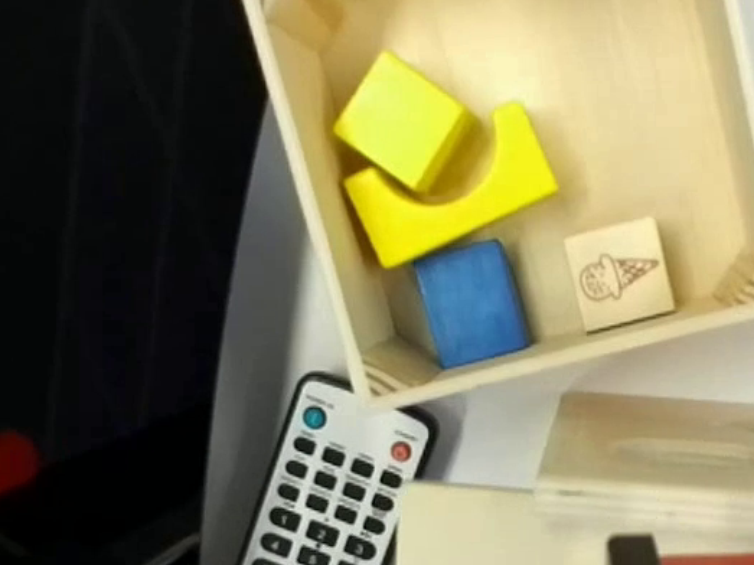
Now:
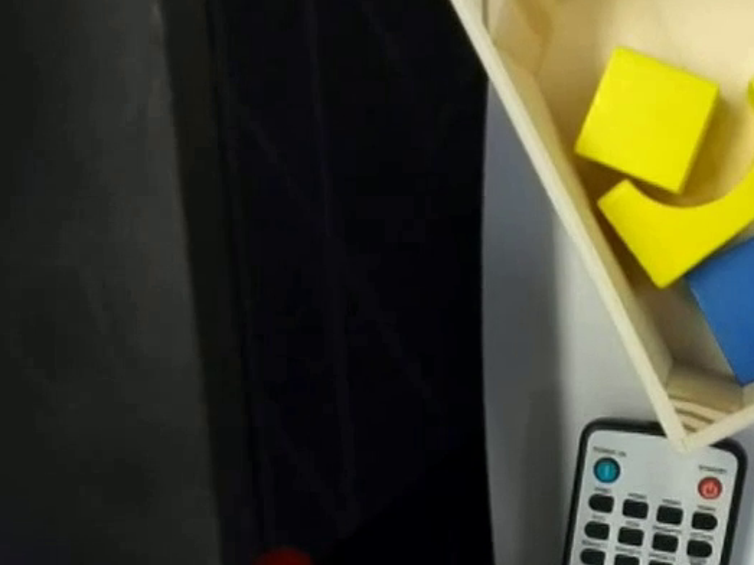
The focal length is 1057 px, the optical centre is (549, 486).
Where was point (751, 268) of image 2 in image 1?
[471, 270]
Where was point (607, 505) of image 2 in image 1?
[309, 448]
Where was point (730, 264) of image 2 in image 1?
[453, 262]
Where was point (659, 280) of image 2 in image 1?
[385, 261]
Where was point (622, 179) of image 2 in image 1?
[369, 166]
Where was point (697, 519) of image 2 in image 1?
[385, 476]
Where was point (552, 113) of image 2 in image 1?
[328, 93]
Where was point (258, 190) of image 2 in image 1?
[107, 82]
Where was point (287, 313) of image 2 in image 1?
[113, 213]
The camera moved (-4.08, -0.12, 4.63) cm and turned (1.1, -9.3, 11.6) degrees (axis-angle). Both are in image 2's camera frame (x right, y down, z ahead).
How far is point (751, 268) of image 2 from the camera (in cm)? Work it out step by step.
Same point in image 1: (471, 270)
Lens distortion: small
Without the rotation = (471, 270) rotated by (-1.1, 9.3, -11.6) degrees = (602, 294)
Disparity in x = 602 - 751 = -149 px
Pixels from centre = 602 - 549 = 53 px
Depth = (focal length * move right - pixels from centre * move ahead) / disparity = (1057 * (-4.08) - 53 * 4.63) / (-149) = (-4312.56 - 245.39) / (-149) = -4557.95 / (-149) = 30.6 cm
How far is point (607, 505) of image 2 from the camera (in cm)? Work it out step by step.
Same point in image 1: (309, 448)
Lens distortion: small
Without the rotation = (309, 448) rotated by (-1.1, 9.3, -11.6) degrees = (483, 500)
Disparity in x = 483 - 607 = -124 px
Pixels from centre = 483 - 549 = -66 px
Depth = (focal length * move right - pixels from centre * move ahead) / disparity = (1057 * (-4.08) - (-66) * 4.63) / (-124) = (-4312.56 - (-305.58)) / (-124) = -4006.98 / (-124) = 32.3 cm
